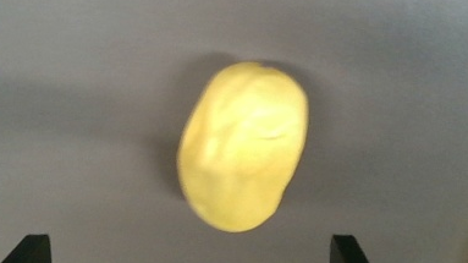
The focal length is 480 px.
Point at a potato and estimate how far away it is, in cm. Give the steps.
Pixel: (242, 143)
Opposite edges: (205, 220), (277, 70)
Size in the image = sqrt((277 - 205)^2 + (220 - 70)^2) = 166 px
True size ≈ 8.5 cm
Depth = focal length * true size / size in the image = 480 * 8.5 / 166 = 24.6 cm
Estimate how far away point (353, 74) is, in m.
0.27
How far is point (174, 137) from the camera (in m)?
0.28
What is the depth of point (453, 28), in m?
0.27
